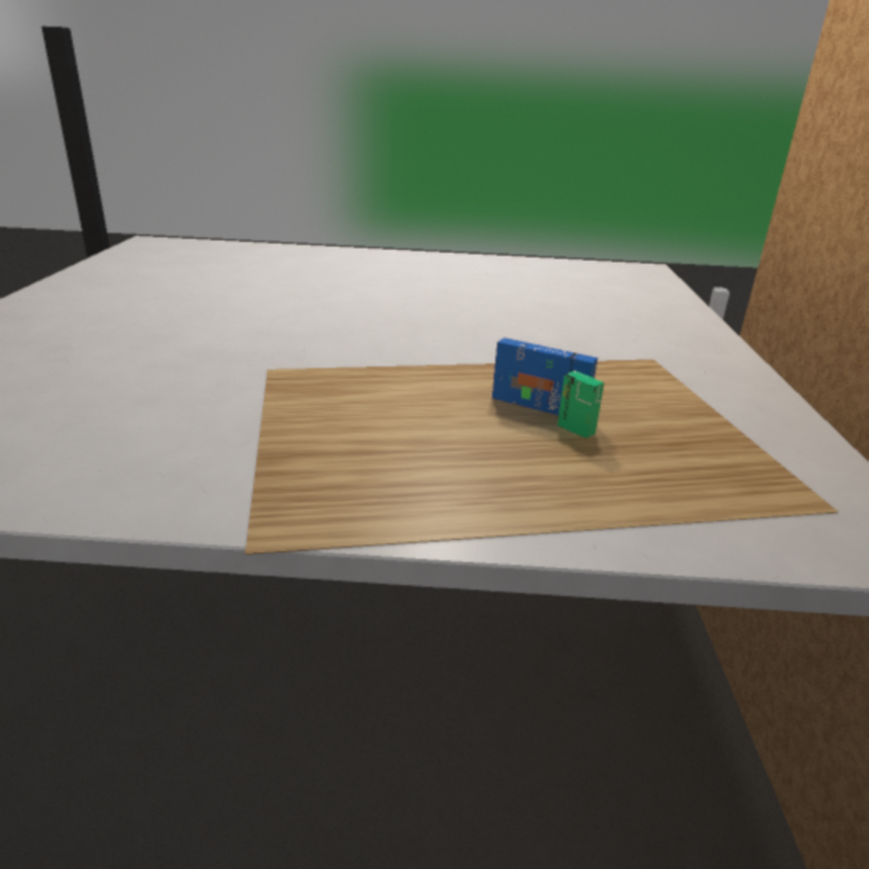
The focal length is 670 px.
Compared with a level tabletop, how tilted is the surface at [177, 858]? ~0°
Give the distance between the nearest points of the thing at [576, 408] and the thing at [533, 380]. ~0.9 centimetres
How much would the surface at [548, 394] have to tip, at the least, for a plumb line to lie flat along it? ~0°
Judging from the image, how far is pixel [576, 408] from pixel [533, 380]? ~7.2 centimetres
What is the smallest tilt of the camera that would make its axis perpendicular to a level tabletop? ~62°
